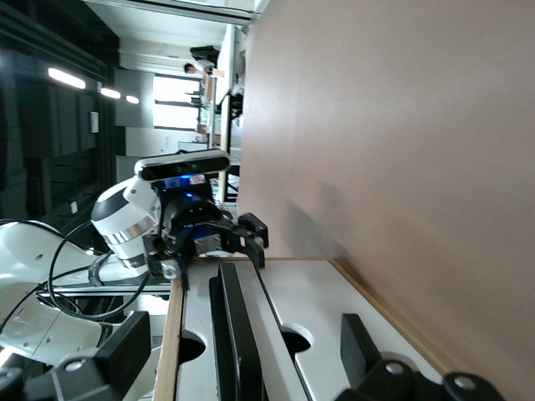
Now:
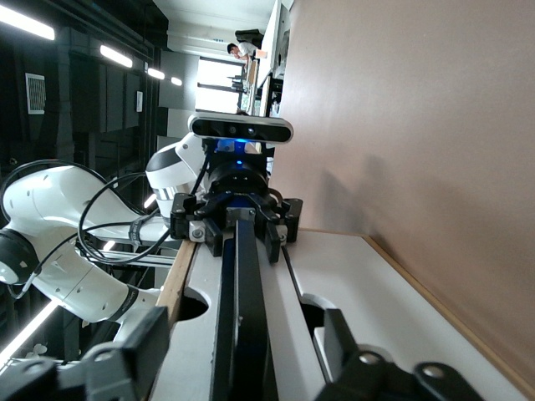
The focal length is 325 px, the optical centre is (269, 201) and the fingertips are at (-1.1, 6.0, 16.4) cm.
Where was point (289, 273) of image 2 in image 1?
[268, 304]
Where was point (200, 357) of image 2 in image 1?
[207, 392]
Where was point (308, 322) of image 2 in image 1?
[288, 348]
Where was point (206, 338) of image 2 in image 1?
[208, 375]
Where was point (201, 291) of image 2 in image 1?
[197, 332]
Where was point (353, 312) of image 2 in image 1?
[325, 334]
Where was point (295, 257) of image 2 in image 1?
[270, 287]
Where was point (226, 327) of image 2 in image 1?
[225, 362]
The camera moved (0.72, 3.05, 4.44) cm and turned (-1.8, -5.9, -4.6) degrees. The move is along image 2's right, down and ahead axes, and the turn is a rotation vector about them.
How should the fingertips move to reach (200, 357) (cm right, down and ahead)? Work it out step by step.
Match in image 1: (207, 392)
Lens distortion: small
Corrected for the turn = (207, 392) rotated by (1.8, 5.9, 4.6) degrees = (228, 372)
Disparity in x = 228 - 200 = 28 px
Pixels from centre = 228 - 269 = -41 px
Depth = (focal length · move right - pixels from centre · move ahead) / disparity = (325 · 0.72 - (-41) · 4.44) / 28 = (234 - (-182.04)) / 28 = 416.04 / 28 = 14.9 cm
Right of the camera = (x - centre x) · depth / focal length = (200 - 269) · 14.9 / 325 = -3.2 cm
Down from the camera = (y - centre y) · depth / focal length = (357 - 201) · 14.9 / 325 = 7.2 cm
From the fingertips = (right, down, depth) - fingertips = (-3.2, 7.2, 14.9) - (-1.1, 6.0, 16.4) = (-2.1, 1.2, -1.5) cm
If I closed now, would that point be between the fingertips? maybe
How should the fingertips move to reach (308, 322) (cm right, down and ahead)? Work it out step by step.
Match in image 1: (288, 348)
Lens distortion: small
Corrected for the turn = (288, 348) rotated by (1.8, 5.9, 4.6) degrees = (310, 340)
Disparity in y = 340 - 322 = 18 px
Pixels from centre = 340 - 201 = 139 px
Depth = (focal length · move down - pixels from centre · move ahead) / disparity = (325 · 3.05 - 139 · 4.44) / 18 = (991.25 - 617.16) / 18 = 374.09 / 18 = 20.8 cm
Right of the camera = (x - centre x) · depth / focal length = (308 - 269) · 20.8 / 325 = 2.5 cm
Down from the camera = (y - centre y) · depth / focal length = (322 - 201) · 20.8 / 325 = 7.7 cm
From the fingertips = (right, down, depth) - fingertips = (2.5, 7.7, 20.8) - (-1.1, 6.0, 16.4) = (3.6, 1.7, 4.4) cm
If I closed now, would that point be between the fingertips? no
